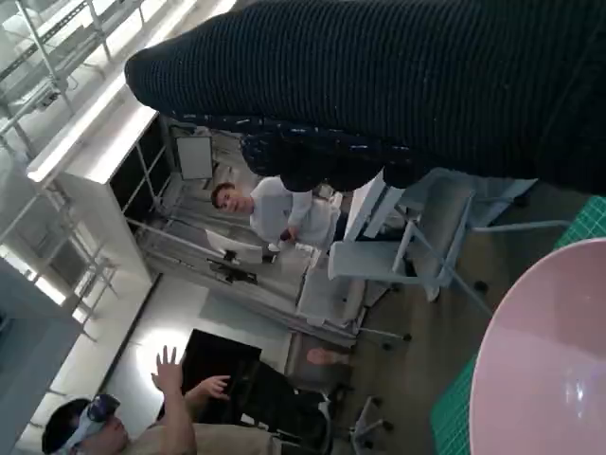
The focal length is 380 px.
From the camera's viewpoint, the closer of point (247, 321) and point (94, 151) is point (94, 151).
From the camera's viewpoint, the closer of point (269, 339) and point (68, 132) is point (68, 132).
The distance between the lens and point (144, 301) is 4.26 meters.
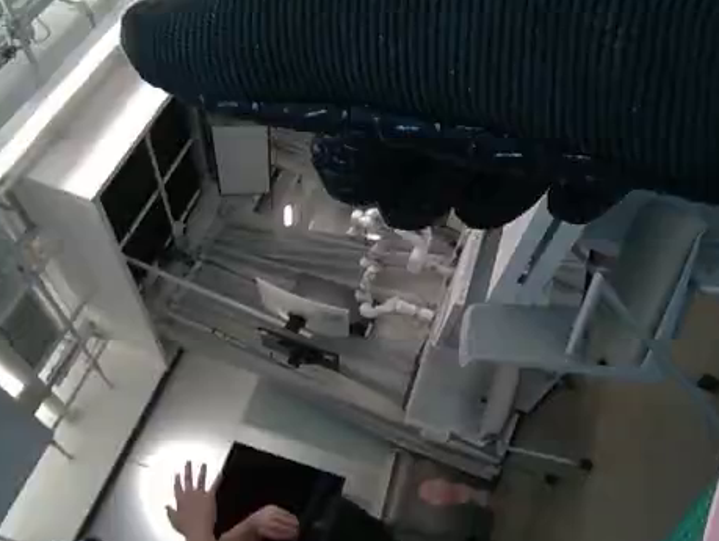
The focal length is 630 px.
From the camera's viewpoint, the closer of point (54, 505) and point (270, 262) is point (54, 505).
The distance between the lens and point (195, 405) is 4.39 meters.
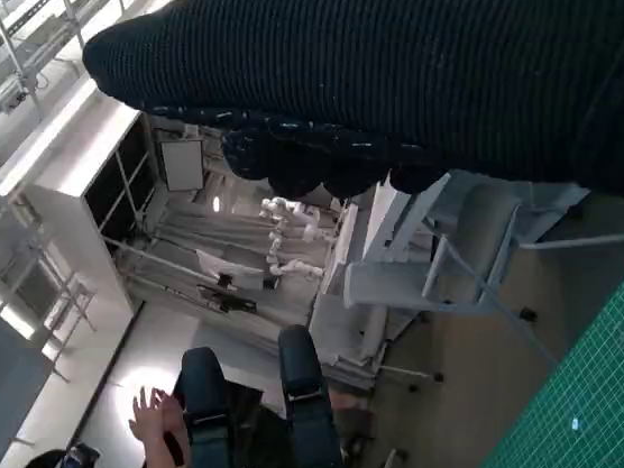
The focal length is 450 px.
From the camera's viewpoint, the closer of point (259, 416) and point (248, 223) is point (259, 416).
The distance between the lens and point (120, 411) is 3.88 meters.
